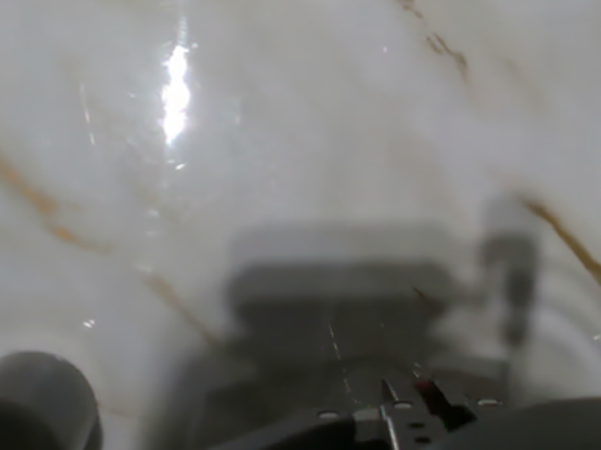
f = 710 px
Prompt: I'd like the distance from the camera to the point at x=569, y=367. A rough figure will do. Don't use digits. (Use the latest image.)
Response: Thirty-three centimetres

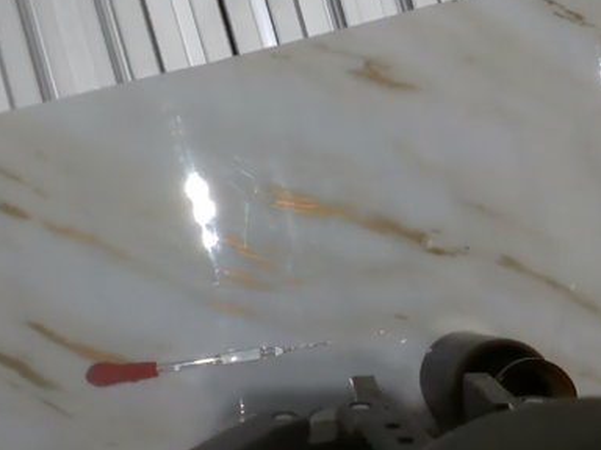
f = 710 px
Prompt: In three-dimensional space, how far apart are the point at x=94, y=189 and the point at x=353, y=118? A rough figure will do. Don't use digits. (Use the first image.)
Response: Twelve centimetres

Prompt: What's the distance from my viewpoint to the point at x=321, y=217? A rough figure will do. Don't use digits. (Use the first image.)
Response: Thirty-two centimetres

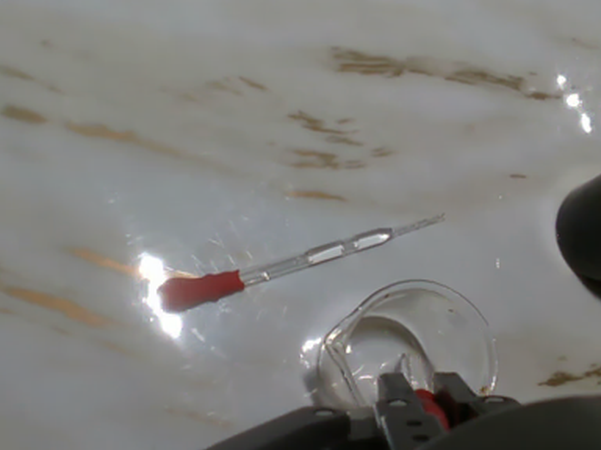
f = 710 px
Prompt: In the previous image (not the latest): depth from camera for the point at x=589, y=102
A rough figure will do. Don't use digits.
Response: Forty-six centimetres

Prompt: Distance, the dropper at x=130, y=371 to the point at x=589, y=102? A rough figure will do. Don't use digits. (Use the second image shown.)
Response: Thirty-three centimetres

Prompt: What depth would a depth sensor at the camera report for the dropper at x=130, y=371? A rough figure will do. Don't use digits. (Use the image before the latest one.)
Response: Forty-two centimetres

